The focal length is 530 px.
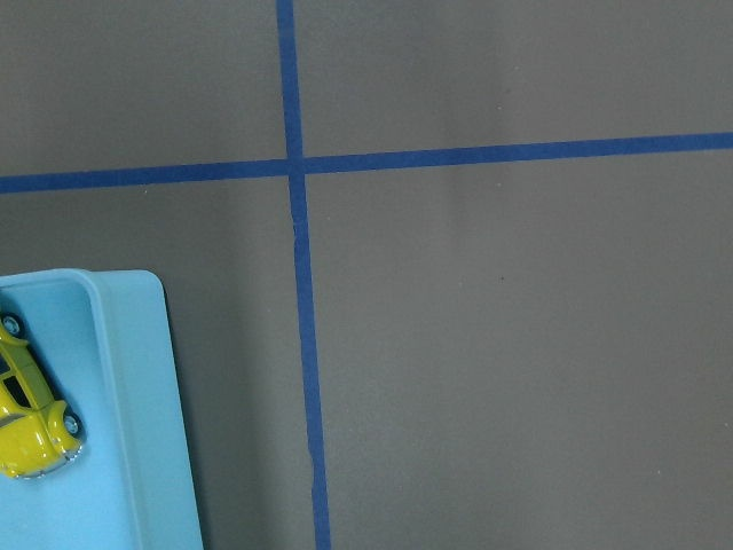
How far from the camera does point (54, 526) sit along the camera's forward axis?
341 mm

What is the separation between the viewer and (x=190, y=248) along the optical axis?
13.05 inches

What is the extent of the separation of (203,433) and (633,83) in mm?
353

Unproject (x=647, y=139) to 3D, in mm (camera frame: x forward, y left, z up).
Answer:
(334, -178, 85)

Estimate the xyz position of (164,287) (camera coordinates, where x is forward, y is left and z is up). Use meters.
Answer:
(0.333, 0.128, -0.009)

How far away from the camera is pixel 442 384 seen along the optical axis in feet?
1.127

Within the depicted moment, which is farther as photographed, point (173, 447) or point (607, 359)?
point (607, 359)

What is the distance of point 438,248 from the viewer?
336 millimetres

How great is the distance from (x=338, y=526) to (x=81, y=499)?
6.58 inches

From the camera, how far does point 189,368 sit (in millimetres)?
338

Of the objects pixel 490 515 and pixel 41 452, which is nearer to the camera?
pixel 41 452

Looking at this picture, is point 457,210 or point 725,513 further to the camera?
point 725,513

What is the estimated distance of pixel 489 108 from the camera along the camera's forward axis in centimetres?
33.1

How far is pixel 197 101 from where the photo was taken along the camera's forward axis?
325 millimetres

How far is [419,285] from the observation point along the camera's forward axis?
338 mm

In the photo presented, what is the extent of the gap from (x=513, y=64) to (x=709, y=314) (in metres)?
0.206

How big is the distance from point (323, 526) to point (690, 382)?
0.260 m

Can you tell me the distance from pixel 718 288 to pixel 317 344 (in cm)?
26.4

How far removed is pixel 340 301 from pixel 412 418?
0.295 feet

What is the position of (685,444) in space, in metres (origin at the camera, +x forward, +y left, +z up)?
(0.352, -0.213, -0.114)

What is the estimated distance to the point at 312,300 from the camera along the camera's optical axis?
13.25 inches
